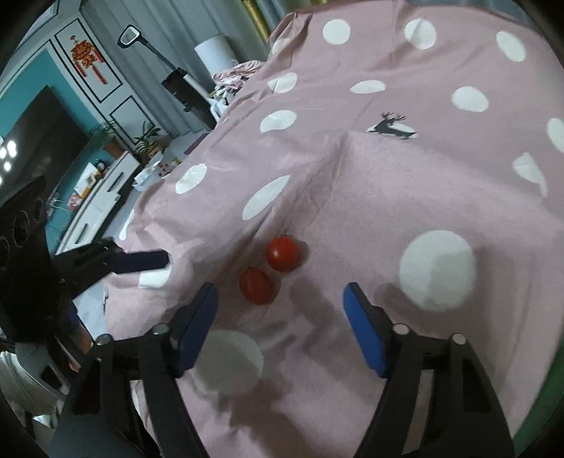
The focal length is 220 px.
Which is the closer of the two, the point at (181, 255) or the point at (430, 276)?
A. the point at (181, 255) B. the point at (430, 276)
B. the point at (430, 276)

what is distance of the point at (300, 382) to the camera
A. 0.188 m B. 0.132 m C. 0.093 m D. 0.065 m
B. 0.132 m

Depth reading at the point at (166, 129)?
A. 1.925 m B. 1.007 m
A. 1.925 m

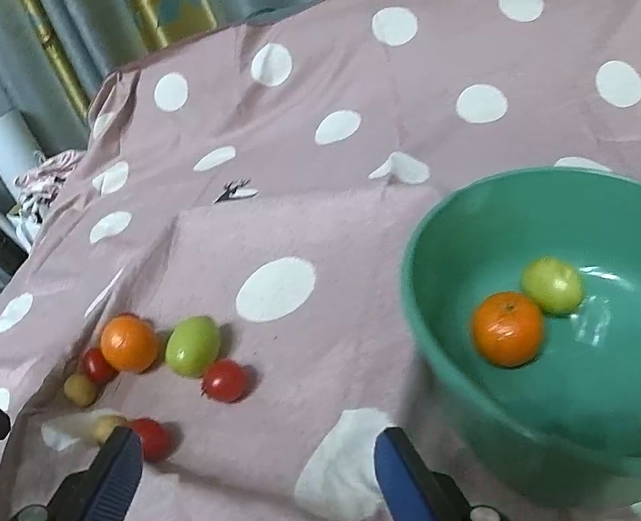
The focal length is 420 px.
Which is the closer of the two, the point at (182, 5) or the point at (579, 358)?
A. the point at (579, 358) B. the point at (182, 5)
A. the point at (579, 358)

what is distance of the point at (551, 472) to the camera
A. 0.242 m B. 0.118 m
B. 0.118 m

Depth reading at the point at (326, 257)?
A. 0.609 m B. 1.073 m C. 0.345 m D. 1.892 m
C. 0.345 m

